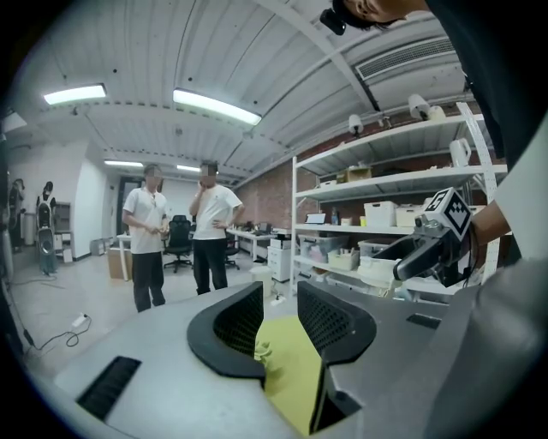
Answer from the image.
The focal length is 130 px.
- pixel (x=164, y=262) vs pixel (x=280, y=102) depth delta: 76 centimetres.
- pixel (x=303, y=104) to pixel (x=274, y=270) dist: 287 centimetres.
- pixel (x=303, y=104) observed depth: 165 centimetres.
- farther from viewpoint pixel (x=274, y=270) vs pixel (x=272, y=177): Pixel (x=272, y=177).
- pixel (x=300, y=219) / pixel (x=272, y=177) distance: 154 centimetres.
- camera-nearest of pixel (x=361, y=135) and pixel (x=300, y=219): Pixel (x=361, y=135).
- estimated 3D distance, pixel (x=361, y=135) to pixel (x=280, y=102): 137 centimetres.
